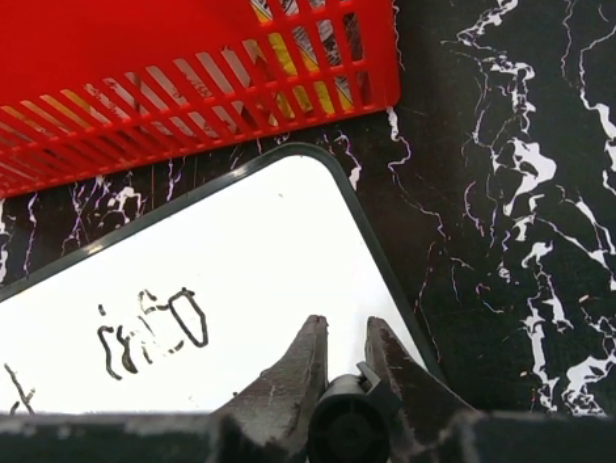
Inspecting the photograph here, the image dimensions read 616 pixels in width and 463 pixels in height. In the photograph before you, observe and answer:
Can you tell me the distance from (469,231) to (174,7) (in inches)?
8.40

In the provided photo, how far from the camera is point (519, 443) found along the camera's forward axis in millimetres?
31

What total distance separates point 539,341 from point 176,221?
8.36 inches

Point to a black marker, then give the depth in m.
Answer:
(347, 428), 0.086 m

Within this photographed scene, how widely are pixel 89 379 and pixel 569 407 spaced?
0.248 metres

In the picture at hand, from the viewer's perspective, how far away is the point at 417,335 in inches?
8.92

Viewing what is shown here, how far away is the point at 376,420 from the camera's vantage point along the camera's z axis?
3.26 inches

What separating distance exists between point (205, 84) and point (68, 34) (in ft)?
0.251

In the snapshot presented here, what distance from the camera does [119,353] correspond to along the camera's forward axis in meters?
0.235

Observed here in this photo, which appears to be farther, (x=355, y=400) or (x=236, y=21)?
(x=236, y=21)

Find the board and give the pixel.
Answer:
(233, 261)

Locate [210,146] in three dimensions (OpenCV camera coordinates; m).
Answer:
(-0.073, -0.064, 0.405)

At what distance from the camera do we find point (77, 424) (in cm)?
3.6

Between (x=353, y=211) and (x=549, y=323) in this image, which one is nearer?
(x=353, y=211)

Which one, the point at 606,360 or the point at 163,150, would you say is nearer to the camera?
the point at 606,360

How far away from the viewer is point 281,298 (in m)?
0.225

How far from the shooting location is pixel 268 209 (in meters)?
0.219

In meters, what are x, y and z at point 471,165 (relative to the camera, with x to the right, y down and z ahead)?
(0.112, -0.045, 0.346)

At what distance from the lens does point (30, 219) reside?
0.458 meters
